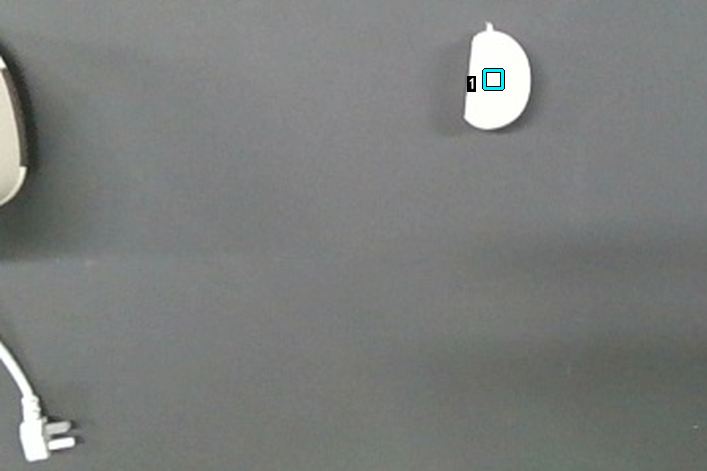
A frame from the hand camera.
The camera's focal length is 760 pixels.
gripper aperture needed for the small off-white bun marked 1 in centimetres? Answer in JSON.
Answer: {"estimate_cm": 4.4}
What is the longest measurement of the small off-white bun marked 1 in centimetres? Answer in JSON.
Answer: {"estimate_cm": 6.7}
